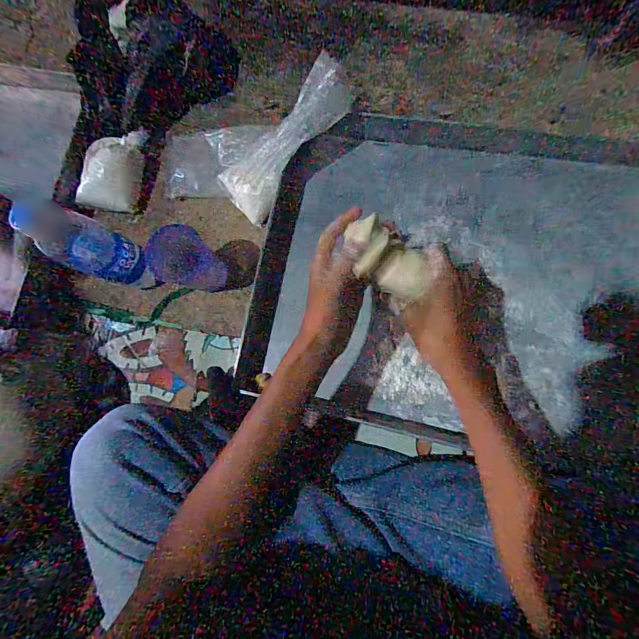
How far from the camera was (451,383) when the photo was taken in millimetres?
480

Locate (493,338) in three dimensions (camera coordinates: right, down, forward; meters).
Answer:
(0.237, 0.026, 0.484)

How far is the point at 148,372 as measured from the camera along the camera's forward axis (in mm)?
535

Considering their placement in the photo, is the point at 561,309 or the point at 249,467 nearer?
the point at 249,467

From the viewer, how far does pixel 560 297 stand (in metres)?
0.45

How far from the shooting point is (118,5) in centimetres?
52.0

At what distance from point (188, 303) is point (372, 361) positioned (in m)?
0.29

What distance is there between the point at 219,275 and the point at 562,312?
469 millimetres

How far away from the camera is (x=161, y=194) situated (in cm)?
55.8

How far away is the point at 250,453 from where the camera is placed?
409 mm

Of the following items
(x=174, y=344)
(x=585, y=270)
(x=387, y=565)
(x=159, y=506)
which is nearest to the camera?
(x=159, y=506)

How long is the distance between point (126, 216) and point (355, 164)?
14.27 inches

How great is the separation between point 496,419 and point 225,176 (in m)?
0.51

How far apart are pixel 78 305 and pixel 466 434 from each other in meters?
0.57

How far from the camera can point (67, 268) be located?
20.00 inches

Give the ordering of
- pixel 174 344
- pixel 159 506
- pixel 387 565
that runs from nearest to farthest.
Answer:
pixel 159 506, pixel 387 565, pixel 174 344

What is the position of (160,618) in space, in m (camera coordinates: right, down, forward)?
(-0.142, 0.267, 0.316)

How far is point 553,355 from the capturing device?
449 mm

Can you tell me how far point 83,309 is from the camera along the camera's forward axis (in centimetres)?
53.0

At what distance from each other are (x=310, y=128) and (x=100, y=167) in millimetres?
319

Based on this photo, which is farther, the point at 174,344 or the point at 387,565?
the point at 174,344

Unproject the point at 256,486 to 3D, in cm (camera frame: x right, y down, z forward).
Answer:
(-7.1, 18.8, 40.0)
